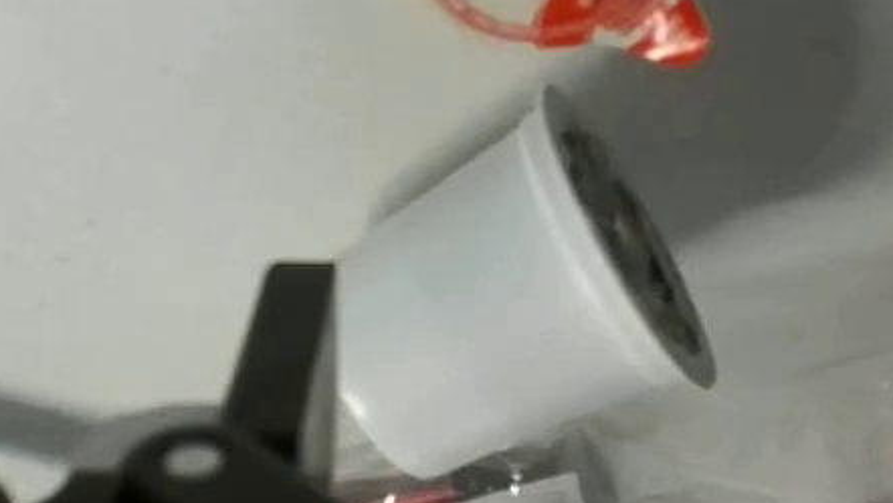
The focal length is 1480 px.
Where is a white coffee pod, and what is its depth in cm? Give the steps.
Position in the image: (518, 322)
Edges: (422, 194), (567, 422)
Size in pixels = √((567 - 422)² + (422 - 194)²) = 270 px
Physical size ≈ 3.8 cm
Distance = focal length · physical size / size in pixels = 1480 · 3.8 / 270 = 20.8 cm
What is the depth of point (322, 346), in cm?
13.8
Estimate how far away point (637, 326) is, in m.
0.198
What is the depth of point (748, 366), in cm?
26.2
